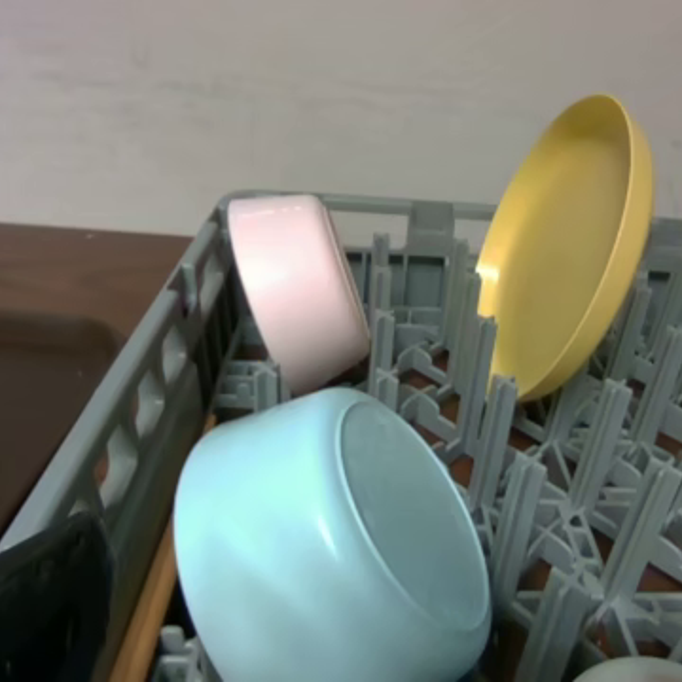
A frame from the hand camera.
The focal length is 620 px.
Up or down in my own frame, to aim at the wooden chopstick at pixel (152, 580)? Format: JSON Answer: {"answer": "down"}
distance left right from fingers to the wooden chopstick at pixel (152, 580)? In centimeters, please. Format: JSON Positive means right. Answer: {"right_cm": -10.5}
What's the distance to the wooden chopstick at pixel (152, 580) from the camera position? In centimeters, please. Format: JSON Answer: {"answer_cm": 25.4}
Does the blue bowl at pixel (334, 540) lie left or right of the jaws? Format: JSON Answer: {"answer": "left"}
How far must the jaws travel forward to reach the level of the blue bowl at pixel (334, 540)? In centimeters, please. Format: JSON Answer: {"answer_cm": 5.5}
